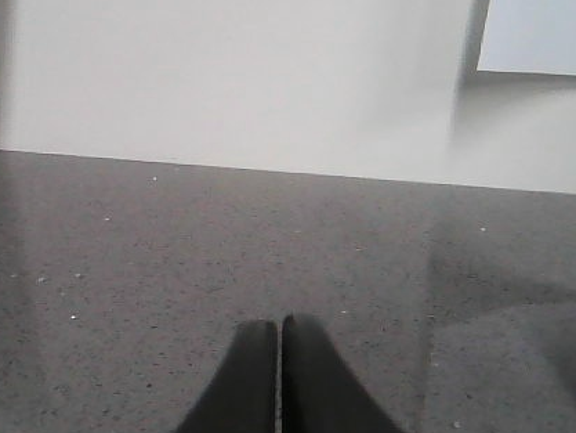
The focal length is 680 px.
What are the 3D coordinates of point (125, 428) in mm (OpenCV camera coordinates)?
(-68, 88, 289)

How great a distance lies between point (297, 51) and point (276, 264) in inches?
10.15

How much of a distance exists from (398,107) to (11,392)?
0.446m

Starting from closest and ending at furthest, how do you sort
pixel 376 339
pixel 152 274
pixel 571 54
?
pixel 376 339 → pixel 152 274 → pixel 571 54

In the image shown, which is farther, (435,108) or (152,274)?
(435,108)

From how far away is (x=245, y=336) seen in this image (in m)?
0.107

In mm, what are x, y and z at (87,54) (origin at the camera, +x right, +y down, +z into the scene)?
(-186, -150, 632)

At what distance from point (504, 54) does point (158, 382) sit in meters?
0.437

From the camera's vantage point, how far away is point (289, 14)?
619 mm

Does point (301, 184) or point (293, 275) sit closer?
point (293, 275)

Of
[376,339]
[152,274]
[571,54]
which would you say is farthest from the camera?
[571,54]

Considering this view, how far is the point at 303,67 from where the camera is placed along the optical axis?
63.5 centimetres

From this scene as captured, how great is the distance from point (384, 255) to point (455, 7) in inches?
10.32

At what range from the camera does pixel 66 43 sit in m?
0.628

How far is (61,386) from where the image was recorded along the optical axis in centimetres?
31.4

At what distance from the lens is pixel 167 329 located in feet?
1.191

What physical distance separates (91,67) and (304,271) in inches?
12.81

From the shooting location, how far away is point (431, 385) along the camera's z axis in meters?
0.335

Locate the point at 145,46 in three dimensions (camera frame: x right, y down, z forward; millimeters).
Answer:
(-133, -158, 632)

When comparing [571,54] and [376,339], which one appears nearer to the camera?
[376,339]

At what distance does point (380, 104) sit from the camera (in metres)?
0.646

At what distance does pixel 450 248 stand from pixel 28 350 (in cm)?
29.9

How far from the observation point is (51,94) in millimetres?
645
